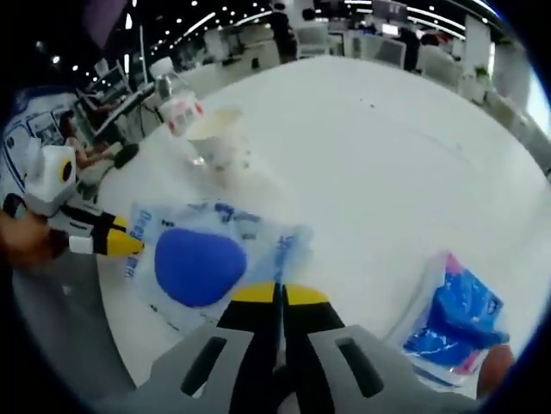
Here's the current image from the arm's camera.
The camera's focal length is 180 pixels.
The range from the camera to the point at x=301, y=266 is 14.9 cm.
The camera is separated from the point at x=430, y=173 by 18.1 cm.
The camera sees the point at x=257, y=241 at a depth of 15.7 cm.
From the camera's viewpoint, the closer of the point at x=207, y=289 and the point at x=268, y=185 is the point at x=207, y=289.
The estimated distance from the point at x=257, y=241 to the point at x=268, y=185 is 8.0 cm.
